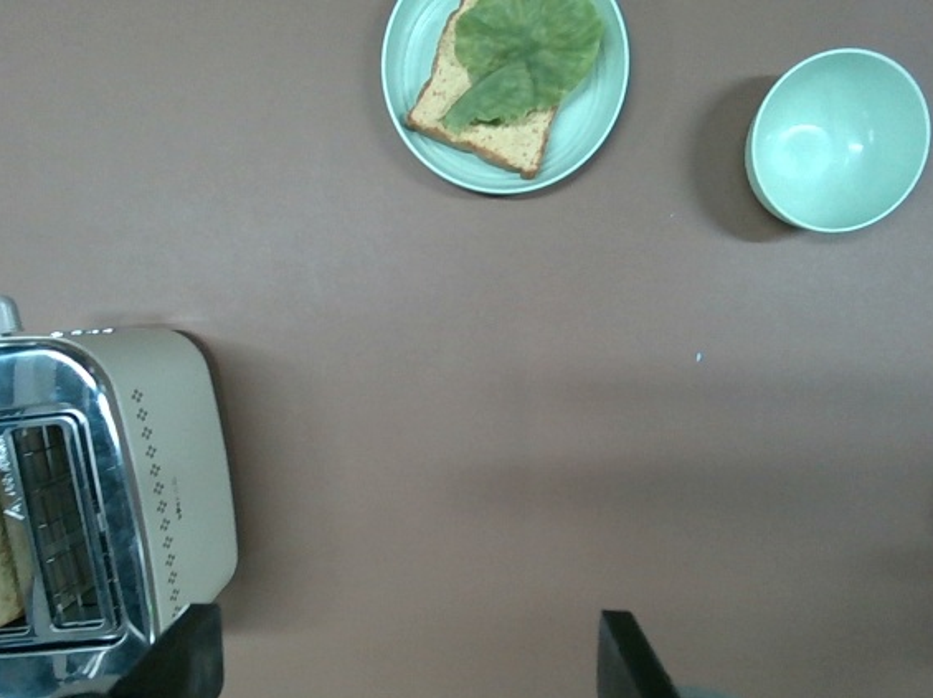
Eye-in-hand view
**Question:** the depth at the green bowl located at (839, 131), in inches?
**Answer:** 20.4 in

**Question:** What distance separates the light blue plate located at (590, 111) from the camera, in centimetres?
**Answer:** 52.3 cm

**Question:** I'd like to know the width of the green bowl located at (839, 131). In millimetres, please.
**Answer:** 131 mm

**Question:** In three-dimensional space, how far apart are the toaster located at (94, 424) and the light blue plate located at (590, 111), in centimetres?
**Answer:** 44.1 cm

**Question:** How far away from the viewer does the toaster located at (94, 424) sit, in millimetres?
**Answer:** 404 mm

